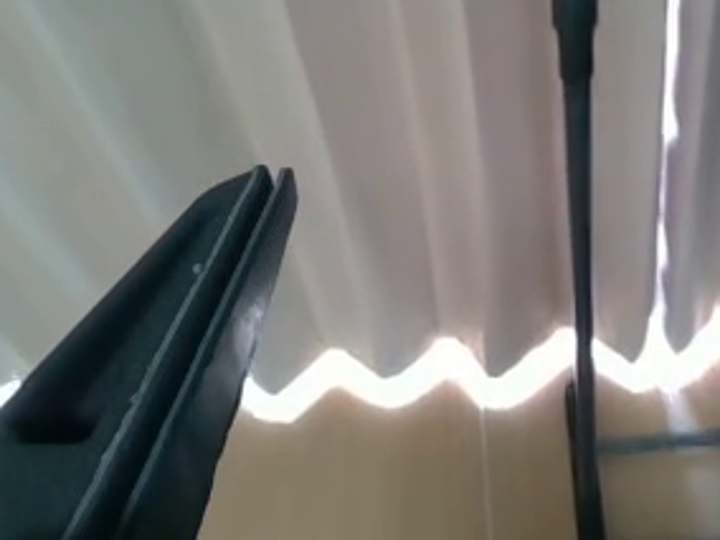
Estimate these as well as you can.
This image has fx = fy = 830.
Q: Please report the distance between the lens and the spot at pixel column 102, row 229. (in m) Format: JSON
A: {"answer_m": 1.100}
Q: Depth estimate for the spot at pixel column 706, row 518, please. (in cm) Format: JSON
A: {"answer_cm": 105.5}
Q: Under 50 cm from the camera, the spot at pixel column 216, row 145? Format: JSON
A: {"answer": false}
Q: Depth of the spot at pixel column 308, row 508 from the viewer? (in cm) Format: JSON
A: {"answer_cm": 123.0}
